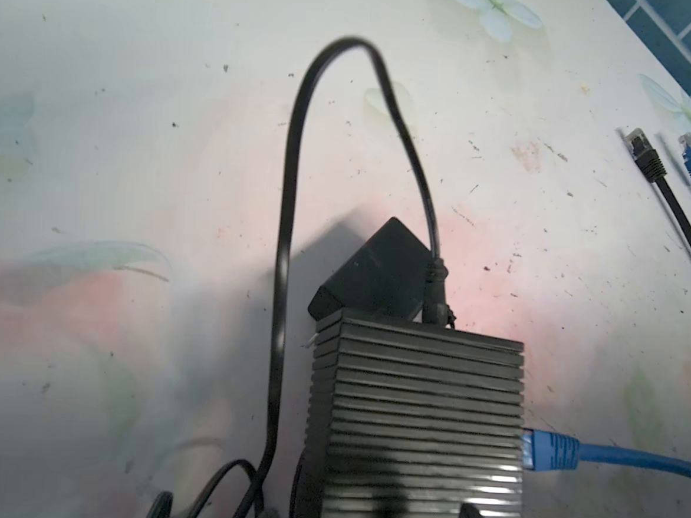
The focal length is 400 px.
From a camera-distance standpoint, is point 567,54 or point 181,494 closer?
point 181,494

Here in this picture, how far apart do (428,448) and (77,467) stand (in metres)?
0.107

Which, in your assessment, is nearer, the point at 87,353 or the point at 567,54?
the point at 87,353

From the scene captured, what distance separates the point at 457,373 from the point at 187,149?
0.149 m

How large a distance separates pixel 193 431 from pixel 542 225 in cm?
22.3

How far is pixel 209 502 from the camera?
4.98 inches

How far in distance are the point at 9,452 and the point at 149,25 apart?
0.616 feet

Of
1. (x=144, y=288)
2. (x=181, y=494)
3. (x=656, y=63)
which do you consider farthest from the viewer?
(x=656, y=63)

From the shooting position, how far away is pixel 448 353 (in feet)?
0.395

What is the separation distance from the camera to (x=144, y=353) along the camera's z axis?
142 millimetres

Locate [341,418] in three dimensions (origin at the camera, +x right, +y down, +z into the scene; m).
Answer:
(-0.001, 0.041, 0.105)

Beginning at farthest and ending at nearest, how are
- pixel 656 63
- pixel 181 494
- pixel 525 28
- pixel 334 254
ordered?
pixel 656 63
pixel 525 28
pixel 334 254
pixel 181 494

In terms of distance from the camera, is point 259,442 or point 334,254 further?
point 334,254

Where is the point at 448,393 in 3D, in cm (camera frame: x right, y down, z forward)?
(3.2, 3.9, 11.7)

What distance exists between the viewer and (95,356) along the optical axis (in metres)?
0.138

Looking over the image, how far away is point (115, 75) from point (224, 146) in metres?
0.055

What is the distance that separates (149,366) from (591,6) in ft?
1.753

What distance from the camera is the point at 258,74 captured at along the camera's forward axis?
8.82 inches

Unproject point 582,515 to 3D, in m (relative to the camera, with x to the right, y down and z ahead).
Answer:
(0.108, 0.109, 0.166)

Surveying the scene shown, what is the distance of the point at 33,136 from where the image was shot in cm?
16.8

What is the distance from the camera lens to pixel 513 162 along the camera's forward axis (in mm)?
268

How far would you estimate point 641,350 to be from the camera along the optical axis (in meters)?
0.228

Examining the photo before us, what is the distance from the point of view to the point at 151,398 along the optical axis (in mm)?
136
